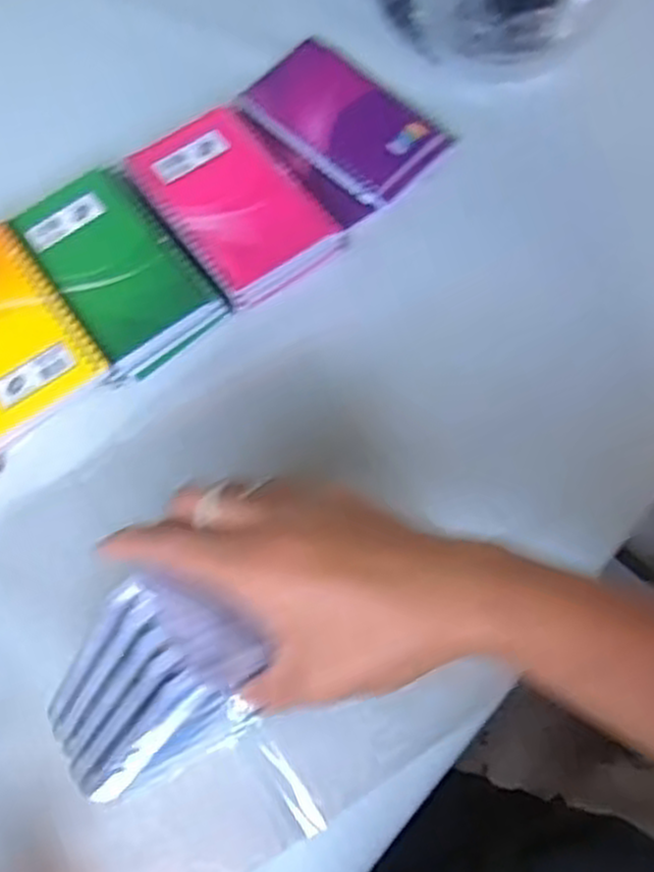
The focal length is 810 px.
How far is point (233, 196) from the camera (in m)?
0.542
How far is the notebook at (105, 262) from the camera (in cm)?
53.6
